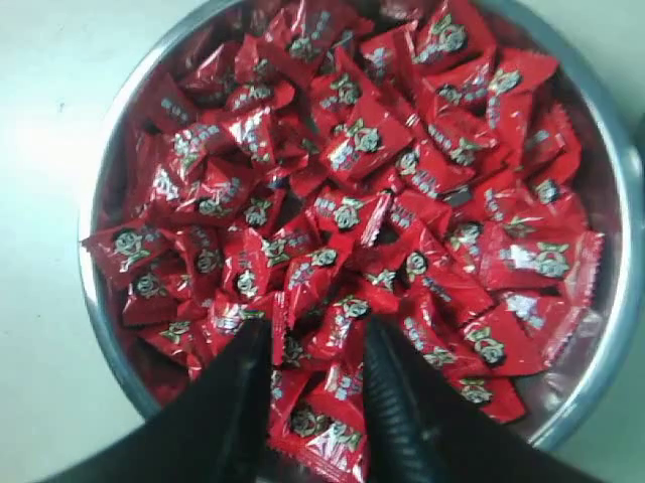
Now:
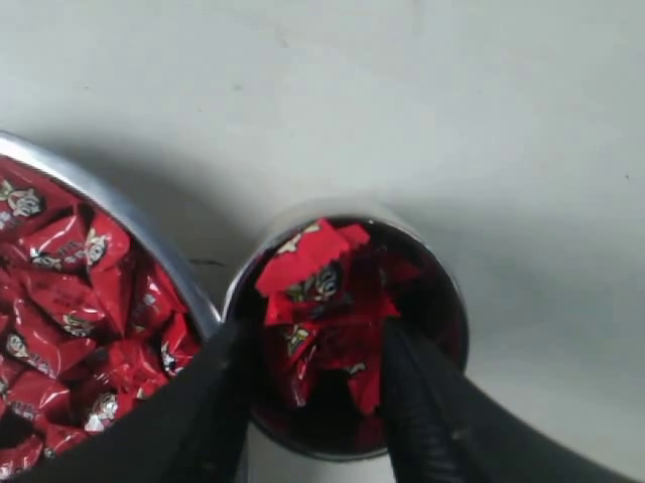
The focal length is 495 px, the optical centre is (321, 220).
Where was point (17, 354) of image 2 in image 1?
[404, 172]
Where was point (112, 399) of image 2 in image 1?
[474, 228]
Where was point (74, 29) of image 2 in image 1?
out of view
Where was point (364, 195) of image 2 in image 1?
out of view
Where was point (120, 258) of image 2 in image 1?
[537, 85]
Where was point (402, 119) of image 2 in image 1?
out of view
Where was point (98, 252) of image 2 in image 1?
[512, 81]
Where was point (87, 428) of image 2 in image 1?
[449, 246]
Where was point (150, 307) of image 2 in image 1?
[539, 144]
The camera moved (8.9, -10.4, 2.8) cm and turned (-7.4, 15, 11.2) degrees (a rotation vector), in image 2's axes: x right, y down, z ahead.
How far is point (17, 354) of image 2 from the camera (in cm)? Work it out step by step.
In image 1: (404, 172)
Lens distortion: small
With the camera's turn undone = (404, 172) rotated by (7.4, -15, -11.2) degrees = (257, 104)
Disparity in y = 104 − 354 = -250 px
Pixels from centre = 104 − 220 = -116 px
Depth = (focal length × move down − pixels from centre × move ahead) ÷ disparity = (495 × (-10.4) − (-116) × 2.8) ÷ (-250) = (-5148 − (-324.8)) ÷ (-250) = -4823.2 ÷ (-250) = 19.3 cm
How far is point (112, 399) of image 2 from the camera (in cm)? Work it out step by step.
In image 1: (474, 228)
Lens distortion: small
With the camera's turn undone = (474, 228) rotated by (7.4, -15, -11.2) degrees = (334, 148)
Disparity in y = 148 − 399 = -251 px
Pixels from centre = 148 − 220 = -72 px
Depth = (focal length × move down − pixels from centre × move ahead) ÷ disparity = (495 × (-10.4) − (-72) × 2.8) ÷ (-251) = (-5148 − (-201.6)) ÷ (-251) = -4946.4 ÷ (-251) = 19.7 cm
